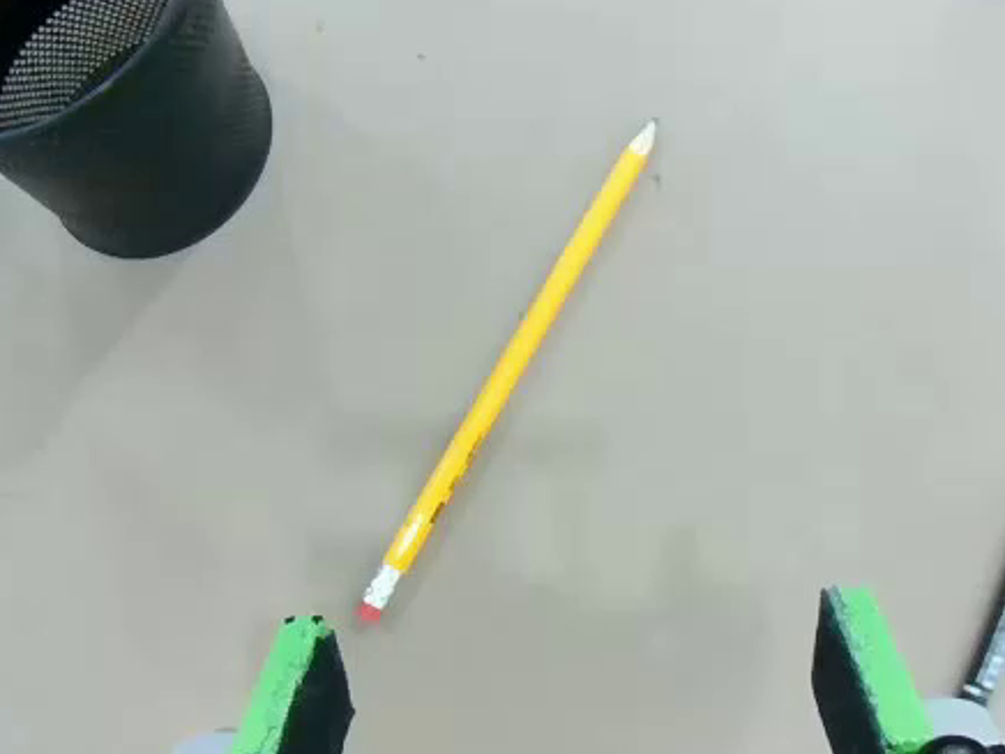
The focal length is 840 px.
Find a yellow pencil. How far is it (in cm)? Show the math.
Pixel: (512, 374)
Endpoints: (362, 619), (654, 124)
Size in the image = √((654 − 362)² + (619 − 124)²) = 575 px
Physical size ≈ 18.0 cm
Distance = focal length × physical size ÷ size in the image = 840 × 18.0 ÷ 575 = 26.3 cm
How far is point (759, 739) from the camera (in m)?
0.250
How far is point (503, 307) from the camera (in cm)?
25.1
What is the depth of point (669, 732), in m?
0.247
